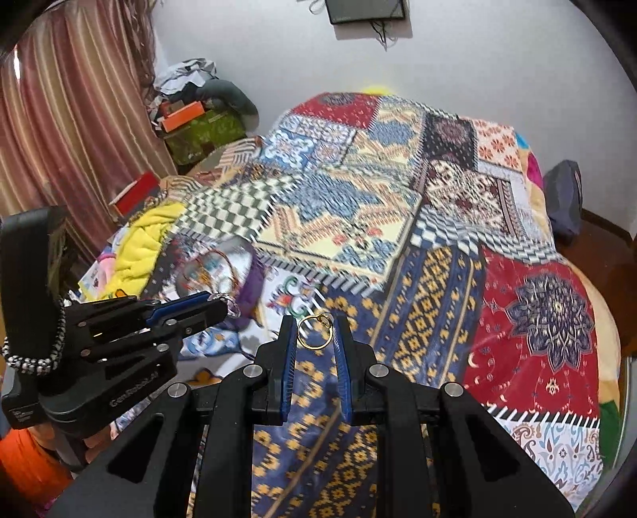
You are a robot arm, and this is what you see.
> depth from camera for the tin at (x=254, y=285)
Roughly 24.8 cm
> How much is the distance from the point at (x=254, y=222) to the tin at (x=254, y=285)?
Roughly 10.9 cm
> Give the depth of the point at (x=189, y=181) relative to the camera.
Roughly 90.2 cm
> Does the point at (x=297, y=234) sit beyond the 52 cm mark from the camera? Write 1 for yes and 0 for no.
0
